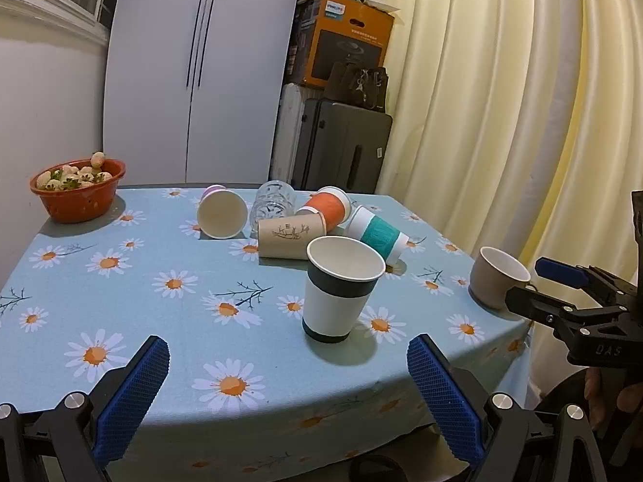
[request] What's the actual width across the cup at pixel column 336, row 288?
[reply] about 5.9 centimetres
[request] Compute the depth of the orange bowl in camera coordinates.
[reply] about 37.4 centimetres
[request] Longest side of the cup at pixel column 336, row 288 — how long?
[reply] about 10.7 centimetres
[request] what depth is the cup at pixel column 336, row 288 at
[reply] about 25.4 centimetres
